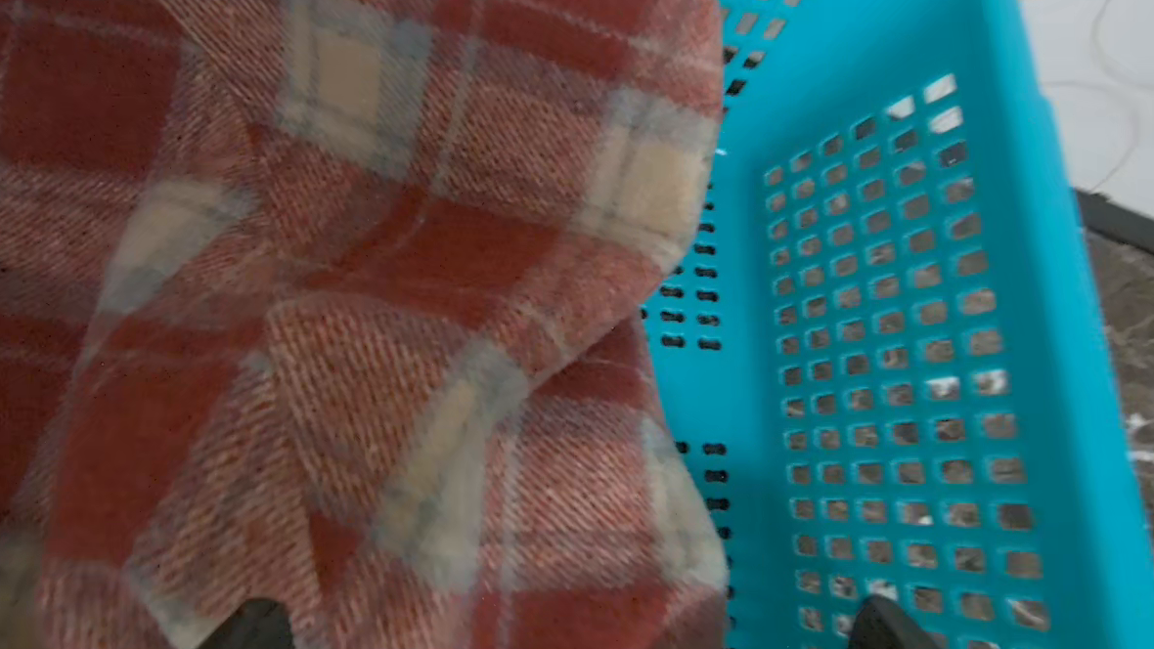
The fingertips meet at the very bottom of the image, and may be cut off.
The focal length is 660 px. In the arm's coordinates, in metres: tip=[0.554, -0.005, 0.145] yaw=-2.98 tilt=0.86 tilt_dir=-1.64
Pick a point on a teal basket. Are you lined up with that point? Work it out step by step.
Teal basket: at (877, 320)
Spot straight below the gripper: (491, 603)
Offset right in the image: about 0.121 m
Offset up in the image: about 0.072 m
Image right, in the arm's axes = (cos(yaw), sin(yaw)) = (cos(-2.98), sin(-2.98)) = (-0.987, -0.161)
Image up, in the arm's axes = (-sin(yaw), cos(yaw)) = (0.161, -0.987)
Move = offset right * image right + offset up * image up = 0.121 * (-0.987, -0.161) + 0.072 * (0.161, -0.987) = (-0.108, -0.091) m
Target = tip + move = (0.554, -0.005) + (-0.108, -0.091) = (0.446, -0.096) m
Distance to move = sqrt((-0.108)^2 + (-0.091)^2) = 0.141 m
Lined up (within 0.02 m)? 0.141 >= 0.02, so no
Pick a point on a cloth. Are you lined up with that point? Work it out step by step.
Cloth: at (173, 149)
Spot straight below the gripper: (491, 603)
Offset right in the image: about -0.092 m
Offset up in the image: about 0.112 m
Image right, in the arm's axes = (cos(yaw), sin(yaw)) = (cos(-2.98), sin(-2.98)) = (-0.987, -0.161)
Image up, in the arm's axes = (-sin(yaw), cos(yaw)) = (0.161, -0.987)
Move = offset right * image right + offset up * image up = -0.092 * (-0.987, -0.161) + 0.112 * (0.161, -0.987) = (0.109, -0.096) m
Target = tip + move = (0.554, -0.005) + (0.109, -0.096) = (0.663, -0.101) m
Distance to move = sqrt(0.109^2 + (-0.096)^2) = 0.145 m
Lined up (within 0.02 m)? 0.145 >= 0.02, so no
